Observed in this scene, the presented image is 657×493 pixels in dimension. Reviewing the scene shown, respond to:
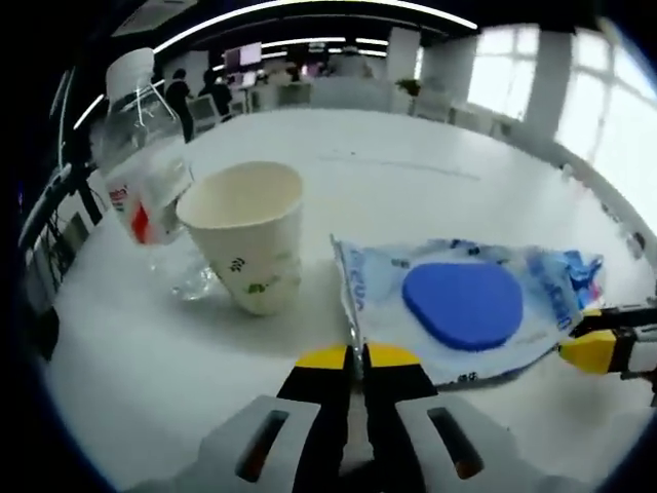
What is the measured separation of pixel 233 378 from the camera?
104 millimetres

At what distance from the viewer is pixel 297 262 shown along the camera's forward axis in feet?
0.41

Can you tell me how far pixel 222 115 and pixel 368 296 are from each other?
9.385ft

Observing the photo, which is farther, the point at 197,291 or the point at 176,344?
the point at 197,291

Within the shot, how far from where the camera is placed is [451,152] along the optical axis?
0.44 m

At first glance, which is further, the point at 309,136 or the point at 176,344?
the point at 309,136

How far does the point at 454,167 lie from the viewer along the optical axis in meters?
0.36

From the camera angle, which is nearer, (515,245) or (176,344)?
(176,344)

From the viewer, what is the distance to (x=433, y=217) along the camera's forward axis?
0.761ft

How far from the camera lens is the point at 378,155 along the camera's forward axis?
0.36 m

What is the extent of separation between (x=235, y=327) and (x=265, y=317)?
0.02 m

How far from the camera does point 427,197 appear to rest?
0.863 feet

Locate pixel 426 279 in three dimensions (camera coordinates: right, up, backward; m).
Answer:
(0.057, -0.020, -0.152)

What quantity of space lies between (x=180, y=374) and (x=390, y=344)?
0.14 metres

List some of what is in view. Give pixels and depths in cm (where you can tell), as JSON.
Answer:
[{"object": "bottle", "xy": [145, 171]}, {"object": "packet", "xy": [462, 308], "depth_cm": 13.4}, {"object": "cup", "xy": [249, 238], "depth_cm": 8.4}]

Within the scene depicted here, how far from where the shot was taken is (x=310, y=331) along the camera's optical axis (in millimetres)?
133

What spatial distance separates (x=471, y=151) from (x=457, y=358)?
1.875ft

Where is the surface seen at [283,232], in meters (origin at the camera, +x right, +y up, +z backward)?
(-0.029, 0.009, -0.094)
